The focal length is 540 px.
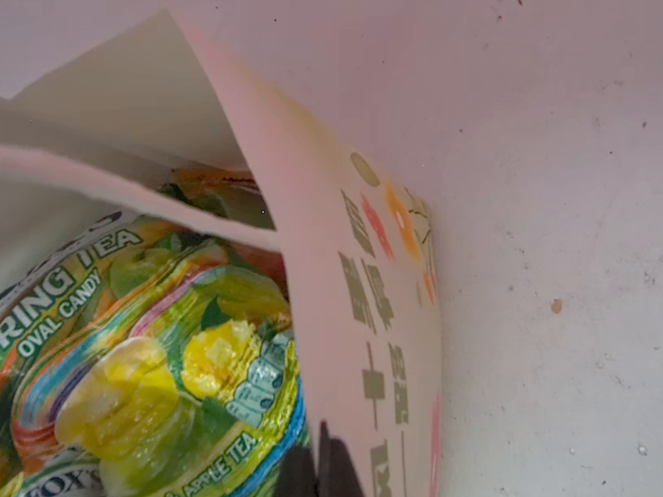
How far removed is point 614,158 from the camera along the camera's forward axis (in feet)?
1.09

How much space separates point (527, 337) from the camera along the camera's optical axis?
13.15 inches

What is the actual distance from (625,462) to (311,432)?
0.28m

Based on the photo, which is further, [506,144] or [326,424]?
[506,144]

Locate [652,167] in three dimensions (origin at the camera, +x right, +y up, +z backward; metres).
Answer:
(0.189, 0.047, -0.325)

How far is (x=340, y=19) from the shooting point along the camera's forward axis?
1.361 feet

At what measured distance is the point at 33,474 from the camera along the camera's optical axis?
6.73 inches

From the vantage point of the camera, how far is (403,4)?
1.306ft

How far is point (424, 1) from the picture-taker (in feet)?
1.29

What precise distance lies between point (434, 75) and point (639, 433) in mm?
235

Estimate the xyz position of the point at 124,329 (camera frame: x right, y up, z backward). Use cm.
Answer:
(-7.1, -2.4, -18.6)

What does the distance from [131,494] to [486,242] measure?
24.7 cm

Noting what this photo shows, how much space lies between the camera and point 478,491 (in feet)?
1.09

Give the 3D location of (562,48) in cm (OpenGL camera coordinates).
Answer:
(15.4, 12.6, -35.4)

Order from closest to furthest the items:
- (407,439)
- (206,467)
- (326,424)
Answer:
(326,424) → (407,439) → (206,467)

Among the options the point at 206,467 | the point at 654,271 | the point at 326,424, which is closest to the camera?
the point at 326,424

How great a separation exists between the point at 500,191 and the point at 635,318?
3.88 inches

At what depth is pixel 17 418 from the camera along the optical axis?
178mm

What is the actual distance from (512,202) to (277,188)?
0.890ft

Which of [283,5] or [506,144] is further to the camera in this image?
[283,5]

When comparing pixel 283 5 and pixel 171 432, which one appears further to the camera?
pixel 283 5

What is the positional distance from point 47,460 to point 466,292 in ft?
0.81

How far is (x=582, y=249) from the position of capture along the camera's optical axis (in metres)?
0.33
